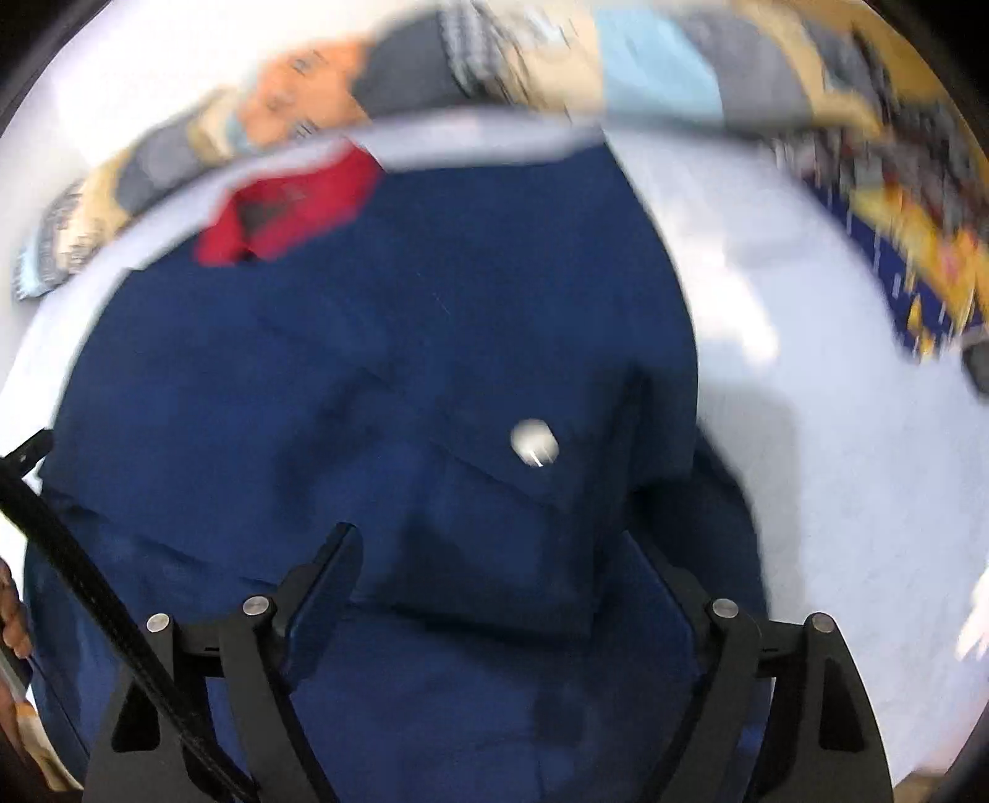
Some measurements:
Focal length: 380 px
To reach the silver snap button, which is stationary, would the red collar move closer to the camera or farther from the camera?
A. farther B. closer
B

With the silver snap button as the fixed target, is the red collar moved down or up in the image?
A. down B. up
A

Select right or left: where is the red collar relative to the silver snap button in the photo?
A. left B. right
A

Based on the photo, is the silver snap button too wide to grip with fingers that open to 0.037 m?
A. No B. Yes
A

